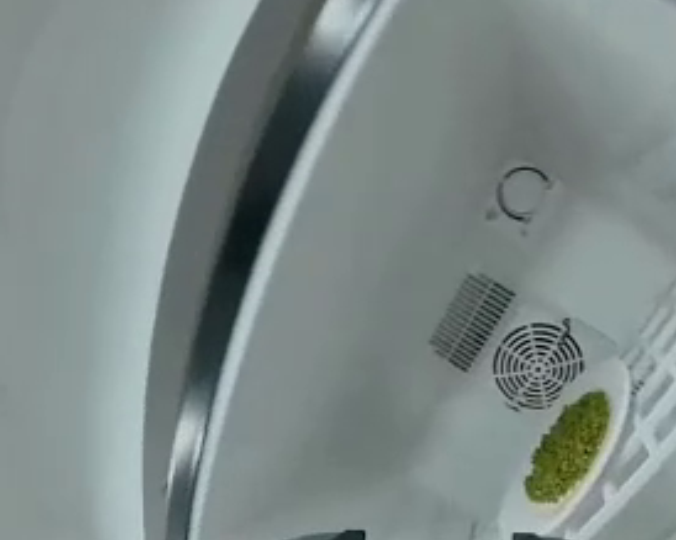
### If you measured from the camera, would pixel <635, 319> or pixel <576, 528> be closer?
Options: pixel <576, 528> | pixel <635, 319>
pixel <576, 528>

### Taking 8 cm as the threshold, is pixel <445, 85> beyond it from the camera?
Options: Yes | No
Yes

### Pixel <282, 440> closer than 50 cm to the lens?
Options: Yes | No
Yes

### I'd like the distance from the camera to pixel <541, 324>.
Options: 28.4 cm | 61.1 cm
28.4 cm

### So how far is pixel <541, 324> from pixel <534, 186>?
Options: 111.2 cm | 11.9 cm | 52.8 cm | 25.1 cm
11.9 cm

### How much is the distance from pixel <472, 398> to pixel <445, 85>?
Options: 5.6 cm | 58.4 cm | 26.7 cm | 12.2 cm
26.7 cm

